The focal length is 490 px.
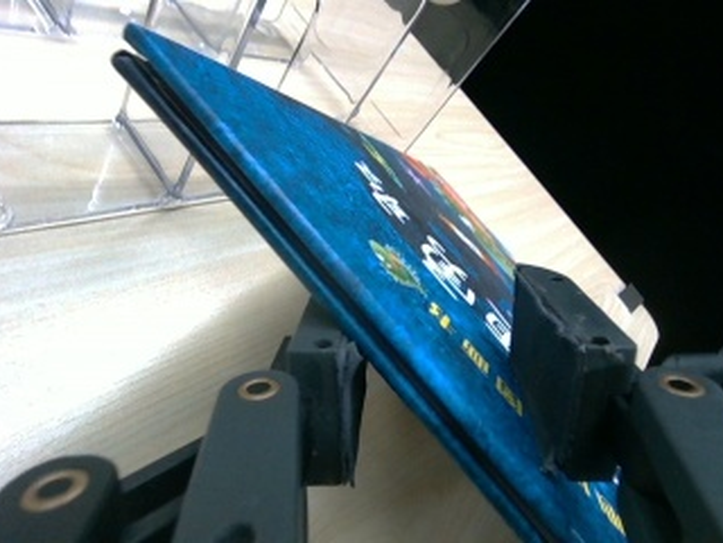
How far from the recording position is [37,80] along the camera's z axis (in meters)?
0.21

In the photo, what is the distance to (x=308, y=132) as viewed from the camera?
0.15 meters

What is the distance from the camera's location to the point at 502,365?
10.2 centimetres

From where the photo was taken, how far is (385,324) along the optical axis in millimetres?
78

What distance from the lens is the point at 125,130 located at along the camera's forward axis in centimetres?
22.7

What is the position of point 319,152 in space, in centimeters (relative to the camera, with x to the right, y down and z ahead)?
(-1.1, -3.2, 13.4)

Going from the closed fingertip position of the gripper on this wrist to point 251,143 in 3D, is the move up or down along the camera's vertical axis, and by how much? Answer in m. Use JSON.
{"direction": "up", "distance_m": 0.030}

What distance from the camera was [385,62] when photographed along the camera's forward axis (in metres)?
0.26

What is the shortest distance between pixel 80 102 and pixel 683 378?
0.24m

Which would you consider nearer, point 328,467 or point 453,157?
point 328,467

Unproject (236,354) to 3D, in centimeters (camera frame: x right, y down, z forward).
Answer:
(-4.8, 3.2, 19.2)

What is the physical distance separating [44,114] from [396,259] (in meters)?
0.18

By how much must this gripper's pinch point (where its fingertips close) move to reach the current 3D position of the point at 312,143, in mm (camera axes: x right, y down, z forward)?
(-32, -43, 24)

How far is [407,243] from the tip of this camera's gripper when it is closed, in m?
0.03

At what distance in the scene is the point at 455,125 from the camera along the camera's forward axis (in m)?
0.47

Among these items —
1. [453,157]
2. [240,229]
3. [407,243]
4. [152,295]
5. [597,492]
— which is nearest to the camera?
[597,492]

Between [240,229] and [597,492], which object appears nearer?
[597,492]

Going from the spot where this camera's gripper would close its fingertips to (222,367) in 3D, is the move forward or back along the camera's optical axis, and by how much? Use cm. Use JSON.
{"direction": "forward", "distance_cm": 7.3}

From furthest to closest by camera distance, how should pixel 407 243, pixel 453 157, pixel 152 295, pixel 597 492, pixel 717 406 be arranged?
pixel 453 157
pixel 152 295
pixel 407 243
pixel 597 492
pixel 717 406

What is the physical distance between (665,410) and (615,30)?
81.2cm

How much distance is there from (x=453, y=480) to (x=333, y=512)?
62mm

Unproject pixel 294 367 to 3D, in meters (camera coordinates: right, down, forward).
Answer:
(-0.010, 0.014, 0.074)

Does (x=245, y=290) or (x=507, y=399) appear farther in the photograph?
(x=245, y=290)

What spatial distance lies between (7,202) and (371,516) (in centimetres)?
17.0

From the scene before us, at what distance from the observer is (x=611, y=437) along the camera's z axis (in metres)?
0.07

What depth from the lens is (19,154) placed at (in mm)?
191

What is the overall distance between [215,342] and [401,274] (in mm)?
115
